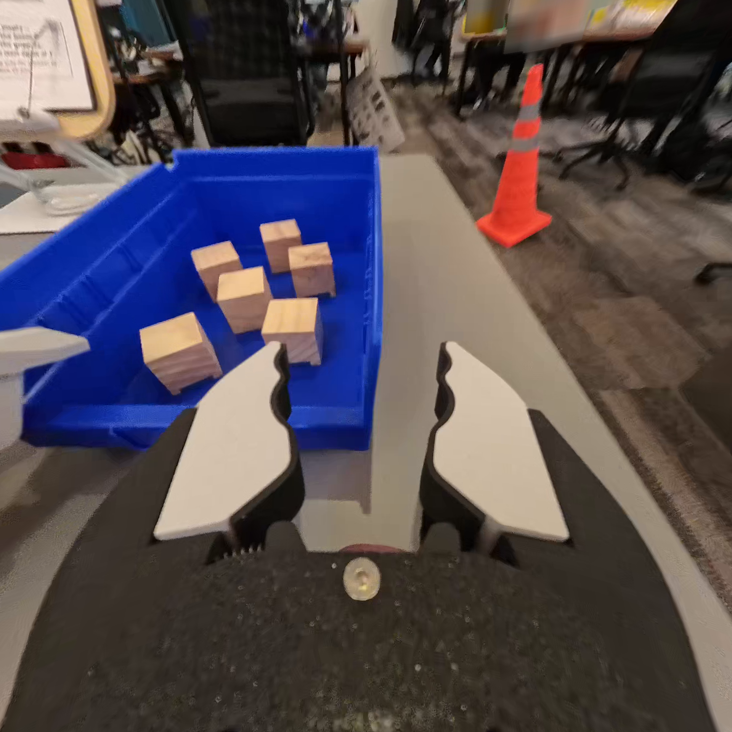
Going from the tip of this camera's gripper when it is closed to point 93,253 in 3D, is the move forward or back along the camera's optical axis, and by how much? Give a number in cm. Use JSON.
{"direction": "forward", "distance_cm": 7.8}

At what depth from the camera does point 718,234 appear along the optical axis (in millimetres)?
1736

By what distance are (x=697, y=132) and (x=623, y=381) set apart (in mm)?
2442

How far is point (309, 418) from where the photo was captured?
0.164 metres

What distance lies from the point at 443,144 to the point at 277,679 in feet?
12.105

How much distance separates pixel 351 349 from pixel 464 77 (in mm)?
4696

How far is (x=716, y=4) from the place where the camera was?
1.550 m

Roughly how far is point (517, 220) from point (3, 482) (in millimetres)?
1998

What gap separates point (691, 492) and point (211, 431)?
4.171ft

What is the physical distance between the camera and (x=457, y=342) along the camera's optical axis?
10.72 inches

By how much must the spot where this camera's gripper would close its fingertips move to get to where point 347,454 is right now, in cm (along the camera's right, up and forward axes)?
(-1.2, -6.9, 6.3)

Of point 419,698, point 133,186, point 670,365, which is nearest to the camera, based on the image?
point 419,698

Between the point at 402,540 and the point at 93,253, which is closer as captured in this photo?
the point at 402,540

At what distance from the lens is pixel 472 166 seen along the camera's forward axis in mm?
2528

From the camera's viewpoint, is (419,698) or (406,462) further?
(406,462)

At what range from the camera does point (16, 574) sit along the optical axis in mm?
166

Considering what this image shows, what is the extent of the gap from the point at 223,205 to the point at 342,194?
13.5 centimetres

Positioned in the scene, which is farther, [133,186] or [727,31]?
[727,31]

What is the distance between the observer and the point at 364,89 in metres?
1.886

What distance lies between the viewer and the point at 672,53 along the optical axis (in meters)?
1.734

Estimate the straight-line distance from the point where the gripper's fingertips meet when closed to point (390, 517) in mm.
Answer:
106

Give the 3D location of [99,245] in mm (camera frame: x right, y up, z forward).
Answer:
(-197, 89, 226)

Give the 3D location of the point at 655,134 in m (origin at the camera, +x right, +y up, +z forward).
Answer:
(2.154, 1.725, 2.288)

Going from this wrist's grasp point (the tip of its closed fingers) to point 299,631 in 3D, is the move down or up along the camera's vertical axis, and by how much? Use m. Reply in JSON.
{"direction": "down", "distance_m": 0.047}

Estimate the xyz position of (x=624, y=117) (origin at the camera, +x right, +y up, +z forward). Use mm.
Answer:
(1664, 1595, 1975)

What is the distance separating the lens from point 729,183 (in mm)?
2104

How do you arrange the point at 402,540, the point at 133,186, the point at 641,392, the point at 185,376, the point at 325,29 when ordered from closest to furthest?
the point at 402,540, the point at 185,376, the point at 133,186, the point at 641,392, the point at 325,29
